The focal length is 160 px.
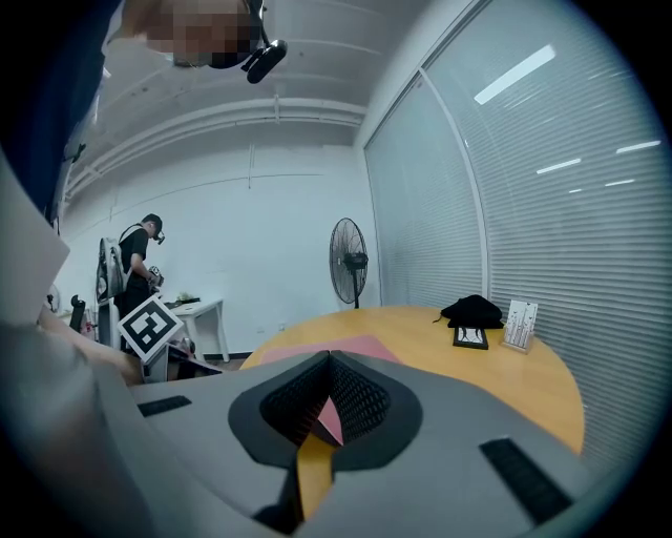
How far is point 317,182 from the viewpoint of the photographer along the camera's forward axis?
1661 mm

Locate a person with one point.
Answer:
(135, 263)

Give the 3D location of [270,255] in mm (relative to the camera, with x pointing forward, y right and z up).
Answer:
(1586, -653, 199)

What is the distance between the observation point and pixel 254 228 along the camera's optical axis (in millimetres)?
1543

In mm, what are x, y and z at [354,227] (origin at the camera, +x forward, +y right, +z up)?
(1359, 188, 418)

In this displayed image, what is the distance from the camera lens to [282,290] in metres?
1.62

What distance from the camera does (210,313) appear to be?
1.44 metres

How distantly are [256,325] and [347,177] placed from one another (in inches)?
77.90

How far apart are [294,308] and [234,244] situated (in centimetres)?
93.5

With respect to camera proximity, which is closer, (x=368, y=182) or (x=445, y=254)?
(x=445, y=254)

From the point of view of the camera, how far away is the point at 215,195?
143.1 cm

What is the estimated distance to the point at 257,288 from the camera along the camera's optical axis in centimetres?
156.8

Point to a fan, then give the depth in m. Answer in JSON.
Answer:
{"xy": [347, 261], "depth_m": 1.394}

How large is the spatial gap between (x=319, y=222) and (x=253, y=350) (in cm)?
159.8

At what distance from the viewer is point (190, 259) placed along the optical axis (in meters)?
1.40

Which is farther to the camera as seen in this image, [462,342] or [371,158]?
[371,158]

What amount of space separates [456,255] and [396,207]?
664 millimetres

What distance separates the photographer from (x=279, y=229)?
1.60 meters

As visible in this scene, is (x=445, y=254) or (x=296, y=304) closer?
(x=445, y=254)
